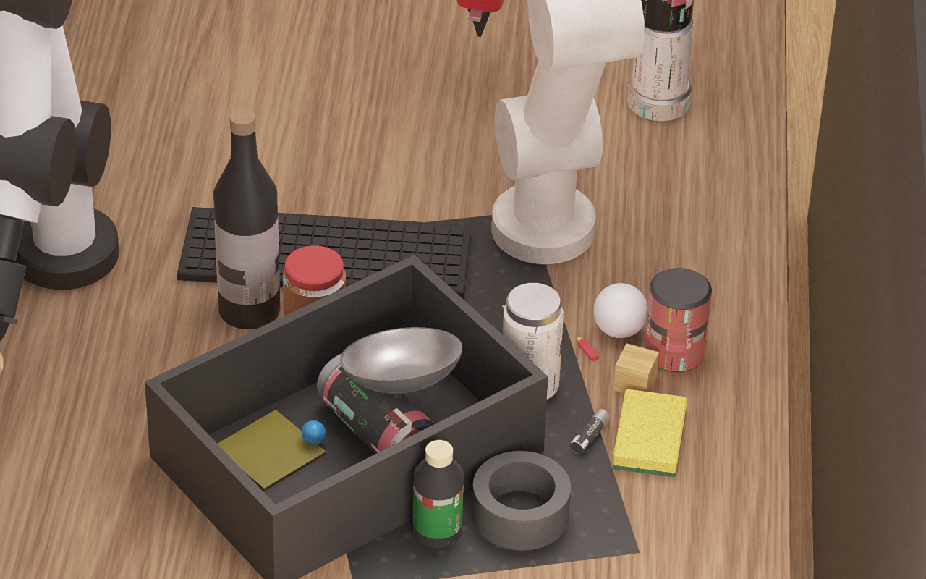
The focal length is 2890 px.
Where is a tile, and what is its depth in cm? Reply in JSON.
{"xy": [270, 450], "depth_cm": 337.3}
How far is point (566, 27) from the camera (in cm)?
328.2
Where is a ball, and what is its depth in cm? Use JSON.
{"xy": [313, 433], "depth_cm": 336.3}
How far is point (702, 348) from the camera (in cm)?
349.3
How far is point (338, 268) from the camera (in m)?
3.465
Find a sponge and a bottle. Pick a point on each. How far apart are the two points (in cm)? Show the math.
Sponge: pixel (650, 433), depth ≈ 338.6 cm
Bottle: pixel (247, 232), depth ≈ 343.8 cm
Offset in the image plane ≈ 53.0 cm
Depth offset = 343.8 - 338.6 = 5.2 cm
Distance = √(offset in the image plane² + depth offset²) = √(53.0² + 5.2²) = 53.3 cm
